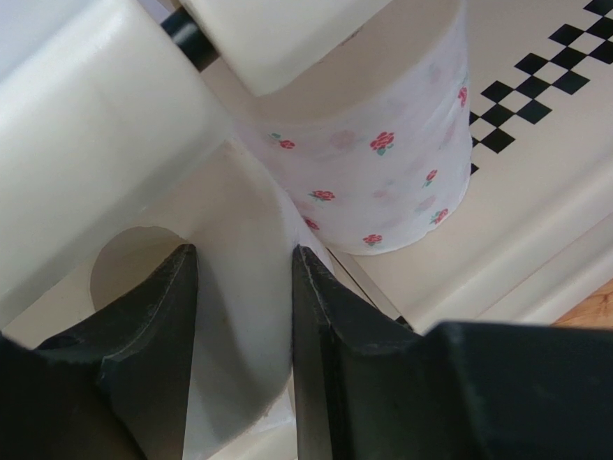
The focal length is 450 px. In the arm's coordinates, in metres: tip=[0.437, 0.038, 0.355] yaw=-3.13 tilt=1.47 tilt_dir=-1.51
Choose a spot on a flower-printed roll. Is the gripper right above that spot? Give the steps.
Flower-printed roll: at (387, 156)
Going straight down, the gripper lands at: (238, 258)
Gap right in the picture ≈ 0.051 m
Gap up in the picture ≈ 0.042 m
Picture right, in the arm's axes = (cos(yaw), sin(yaw)) = (cos(-3.13), sin(-3.13)) = (-1.000, -0.012)
Picture up, in the arm's axes = (-sin(yaw), cos(yaw)) = (0.012, -1.000)
Move = gap right · picture right + gap up · picture up = 0.051 · (-1.000, -0.012) + 0.042 · (0.012, -1.000) = (-0.050, -0.043) m
Target = tip + move = (0.437, 0.038) + (-0.050, -0.043) = (0.387, -0.005) m
Distance to move = √((-0.050)² + (-0.043)²) = 0.066 m
Lined up (within 0.02 m)? 0.066 ≥ 0.02, so no
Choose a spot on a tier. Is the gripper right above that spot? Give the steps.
Tier: at (555, 104)
Going straight down, the gripper lands at: (238, 258)
Gap right in the picture ≈ 0.137 m
Gap up in the picture ≈ 0.111 m
Picture right, in the arm's axes = (cos(yaw), sin(yaw)) = (cos(-3.13), sin(-3.13)) = (-1.000, -0.012)
Picture up, in the arm's axes = (-sin(yaw), cos(yaw)) = (0.012, -1.000)
Move = gap right · picture right + gap up · picture up = 0.137 · (-1.000, -0.012) + 0.111 · (0.012, -1.000) = (-0.136, -0.113) m
Target = tip + move = (0.437, 0.038) + (-0.136, -0.113) = (0.301, -0.075) m
Distance to move = √((-0.136)² + (-0.113)²) = 0.177 m
Lined up (within 0.02 m)? 0.177 ≥ 0.02, so no
